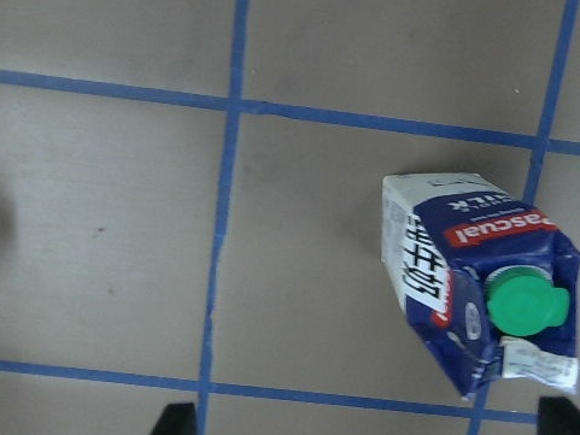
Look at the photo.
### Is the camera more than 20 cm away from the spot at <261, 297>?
yep

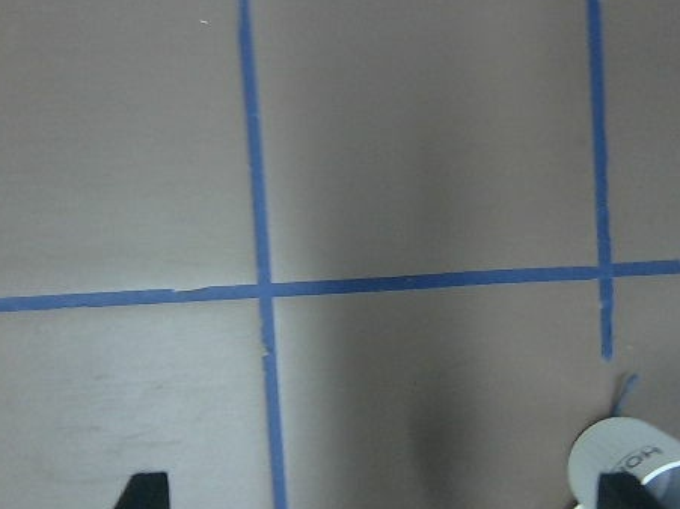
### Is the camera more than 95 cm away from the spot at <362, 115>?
nope

